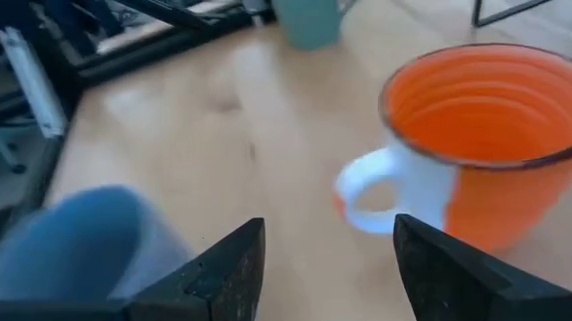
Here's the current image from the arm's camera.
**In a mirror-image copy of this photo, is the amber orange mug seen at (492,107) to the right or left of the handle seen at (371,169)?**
left

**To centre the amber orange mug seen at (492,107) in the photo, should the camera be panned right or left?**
right

